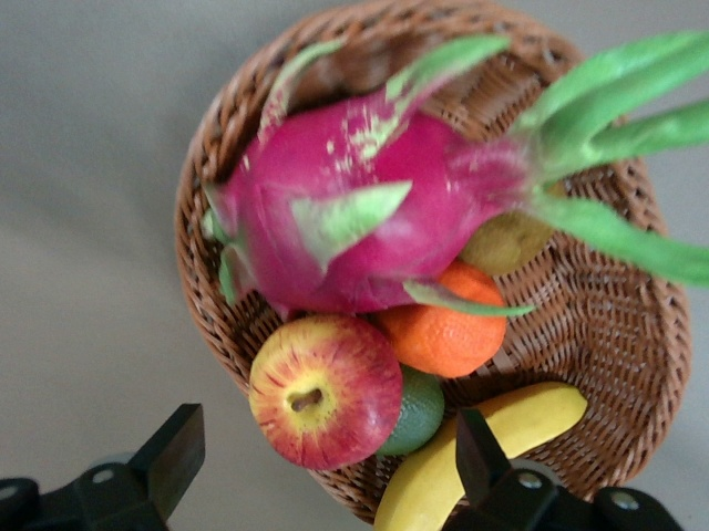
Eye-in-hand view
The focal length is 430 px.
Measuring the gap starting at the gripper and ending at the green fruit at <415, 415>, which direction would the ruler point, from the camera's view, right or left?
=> right
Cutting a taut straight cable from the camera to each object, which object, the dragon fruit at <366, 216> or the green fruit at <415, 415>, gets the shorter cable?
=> the dragon fruit
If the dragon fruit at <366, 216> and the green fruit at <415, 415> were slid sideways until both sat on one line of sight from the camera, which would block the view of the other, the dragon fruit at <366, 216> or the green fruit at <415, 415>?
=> the dragon fruit
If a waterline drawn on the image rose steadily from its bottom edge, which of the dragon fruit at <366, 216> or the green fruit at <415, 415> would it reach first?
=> the green fruit
